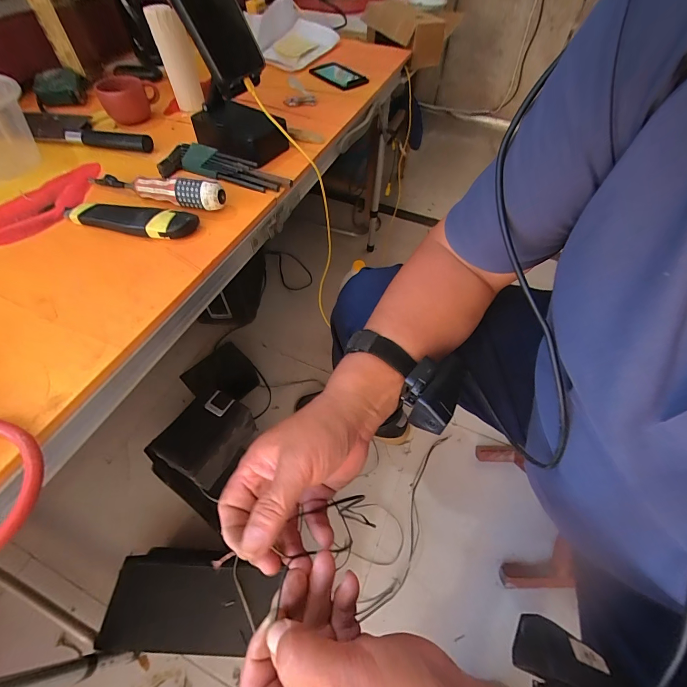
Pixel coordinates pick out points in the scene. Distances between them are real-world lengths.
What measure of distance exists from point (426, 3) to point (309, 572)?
47.07 inches

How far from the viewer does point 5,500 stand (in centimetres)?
24.2

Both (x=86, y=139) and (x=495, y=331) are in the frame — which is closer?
(x=495, y=331)

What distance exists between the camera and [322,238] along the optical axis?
120.7cm

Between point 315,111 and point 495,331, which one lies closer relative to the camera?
point 495,331

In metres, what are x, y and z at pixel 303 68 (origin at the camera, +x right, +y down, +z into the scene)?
(-0.073, -0.500, 0.612)

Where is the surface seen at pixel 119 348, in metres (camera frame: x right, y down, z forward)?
(-0.193, 0.004, 0.290)

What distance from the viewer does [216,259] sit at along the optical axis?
14.34 inches

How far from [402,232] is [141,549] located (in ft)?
3.67

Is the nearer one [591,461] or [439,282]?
[591,461]

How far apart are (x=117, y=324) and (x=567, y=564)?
2.653 ft

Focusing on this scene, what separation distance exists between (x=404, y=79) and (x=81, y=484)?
1.09 metres

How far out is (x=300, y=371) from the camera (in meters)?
0.93

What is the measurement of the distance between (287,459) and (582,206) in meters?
0.26

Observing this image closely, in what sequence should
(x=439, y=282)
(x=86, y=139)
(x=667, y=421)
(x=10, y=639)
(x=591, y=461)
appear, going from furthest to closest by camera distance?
1. (x=10, y=639)
2. (x=86, y=139)
3. (x=439, y=282)
4. (x=591, y=461)
5. (x=667, y=421)

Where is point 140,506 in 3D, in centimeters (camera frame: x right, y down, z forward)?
(-40.9, 32.8, 67.7)

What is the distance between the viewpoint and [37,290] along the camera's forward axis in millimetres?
326

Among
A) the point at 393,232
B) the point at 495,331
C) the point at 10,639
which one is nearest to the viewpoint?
the point at 495,331

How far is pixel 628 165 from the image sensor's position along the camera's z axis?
174 millimetres

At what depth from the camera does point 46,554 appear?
63.4 cm

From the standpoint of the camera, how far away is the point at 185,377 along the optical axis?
2.560 ft

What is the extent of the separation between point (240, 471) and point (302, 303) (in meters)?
0.84

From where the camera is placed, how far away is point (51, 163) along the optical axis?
0.48 meters
